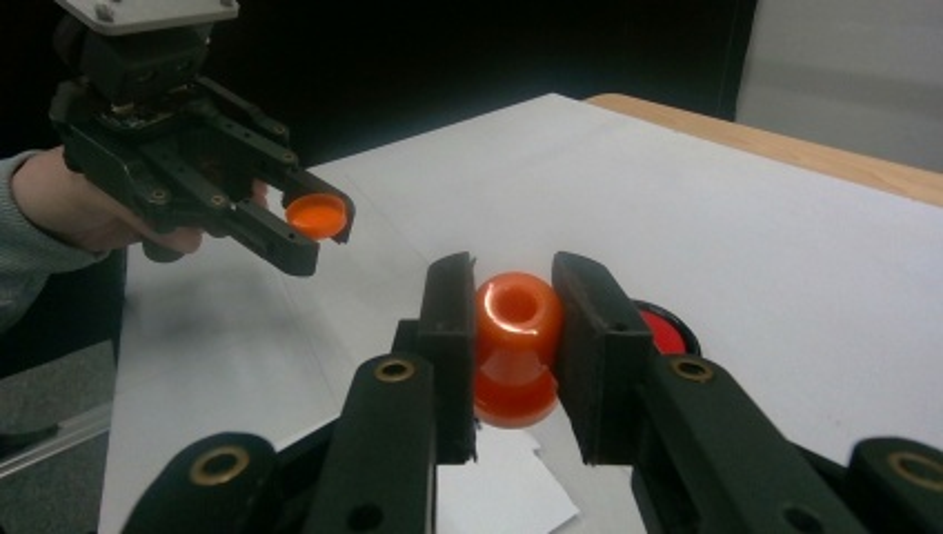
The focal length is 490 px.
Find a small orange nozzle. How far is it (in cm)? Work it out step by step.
Location: (316, 214)
Edges: (288, 216), (345, 216)
Apparent span = 345 - 288 = 57 px
Real span ≈ 2.6 cm
Distance = focal length * real span / apparent span = 490 * 2.6 / 57 = 22.4 cm
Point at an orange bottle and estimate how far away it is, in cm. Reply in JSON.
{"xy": [519, 305], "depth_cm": 9.2}
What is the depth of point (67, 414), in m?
1.190
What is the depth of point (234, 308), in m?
0.323
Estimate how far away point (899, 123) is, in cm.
127.6
